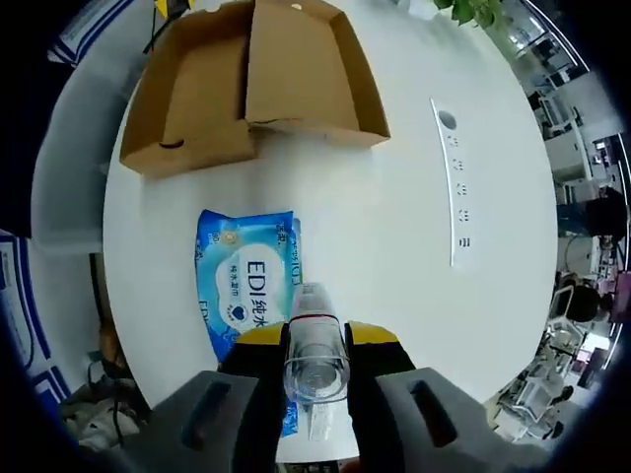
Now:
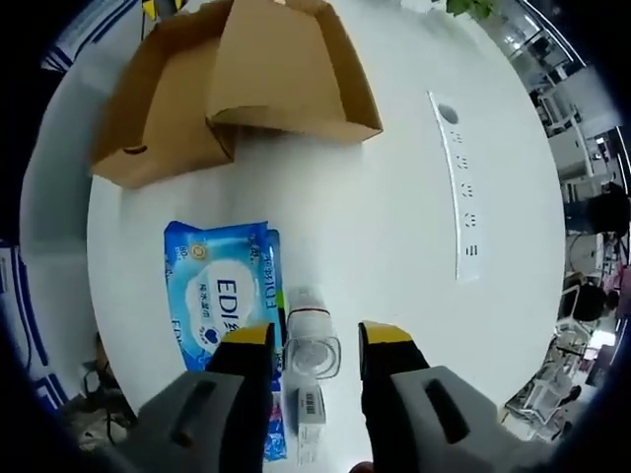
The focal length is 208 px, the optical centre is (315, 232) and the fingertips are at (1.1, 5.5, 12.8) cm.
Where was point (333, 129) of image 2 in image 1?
[347, 136]
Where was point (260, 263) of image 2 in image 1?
[288, 247]
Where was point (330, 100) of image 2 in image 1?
[346, 110]
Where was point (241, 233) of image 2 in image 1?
[270, 220]
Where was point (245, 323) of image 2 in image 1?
[271, 300]
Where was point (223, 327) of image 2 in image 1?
[250, 304]
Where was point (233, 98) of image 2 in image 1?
[266, 107]
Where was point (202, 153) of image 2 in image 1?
[234, 150]
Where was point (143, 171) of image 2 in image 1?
[173, 164]
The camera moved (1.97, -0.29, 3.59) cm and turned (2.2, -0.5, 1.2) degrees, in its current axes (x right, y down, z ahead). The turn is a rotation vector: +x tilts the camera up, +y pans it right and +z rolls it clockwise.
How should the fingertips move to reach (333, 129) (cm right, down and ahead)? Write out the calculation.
In image 1: (347, 136)
Lens distortion: small
With the camera's turn undone = (347, 136) rotated by (-2.2, 0.5, -1.2) degrees = (346, 145)
Shift in y = 145 - 129 = 16 px
Pixels from centre = 145 - 232 = -87 px
Depth = (focal length * move down - pixels from centre * move ahead) / shift = (208 * (-0.29) - (-87) * 3.59) / 16 = (-60.32 - (-312.33)) / 16 = 252.01 / 16 = 15.8 cm
Right of the camera: about 1.4 cm
Down from the camera: about -8.6 cm
From the fingertips = (right, down, depth) - fingertips = (1.4, -8.6, 15.8) - (1.1, 5.5, 12.8) = (0.3, -14.1, 3.0) cm
Between the fingers? no
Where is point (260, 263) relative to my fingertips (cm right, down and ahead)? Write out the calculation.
In image 1: (288, 247)
Lens distortion: small
With the camera's turn undone = (288, 247) rotated by (-2.2, 0.5, -1.2) degrees = (290, 256)
Shift in x = 290 - 260 = 30 px
Pixels from centre = 290 - 315 = -25 px
Depth = (focal length * move right - pixels from centre * move ahead) / shift = (208 * 1.97 - (-25) * 3.59) / 30 = (409.76 - (-89.75)) / 30 = 499.51 / 30 = 16.7 cm
Right of the camera: about -4.6 cm
Down from the camera: about 2.6 cm
From the fingertips = (right, down, depth) - fingertips = (-4.6, 2.6, 16.7) - (1.1, 5.5, 12.8) = (-5.7, -2.9, 3.9) cm
Between the fingers? no
